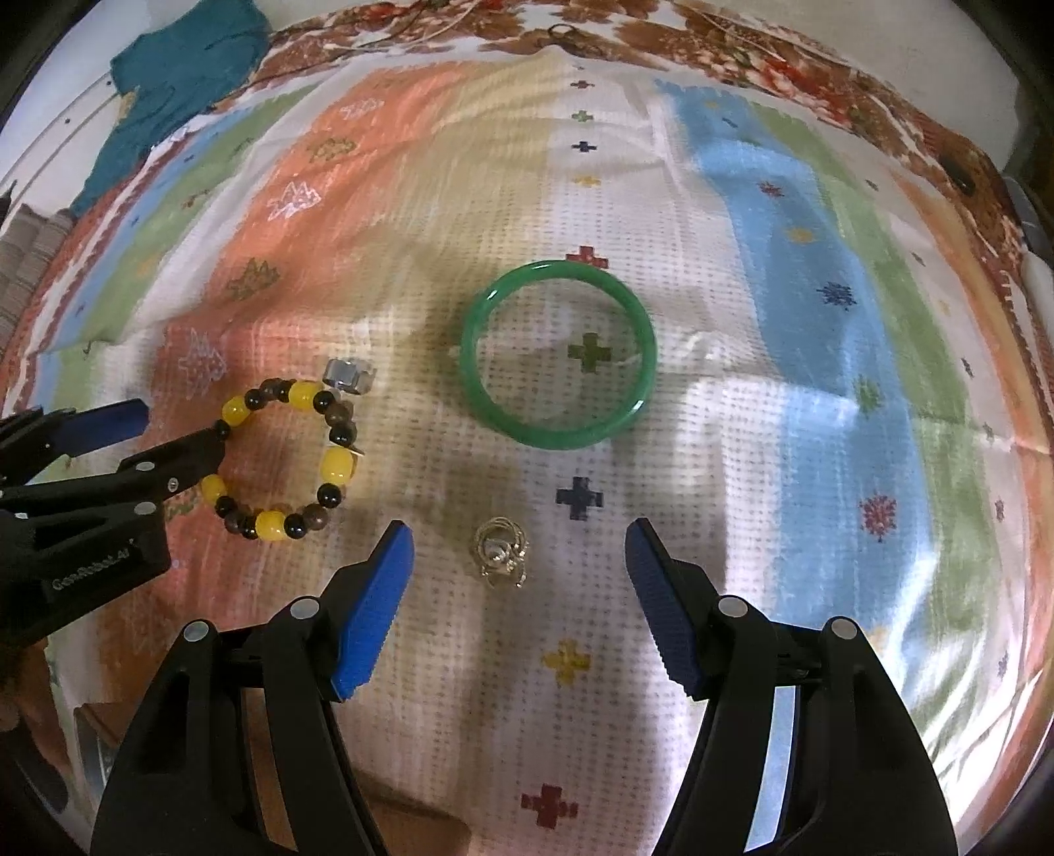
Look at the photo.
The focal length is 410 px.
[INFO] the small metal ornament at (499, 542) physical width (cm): 1.8
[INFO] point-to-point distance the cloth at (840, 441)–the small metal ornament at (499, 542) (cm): 15.2
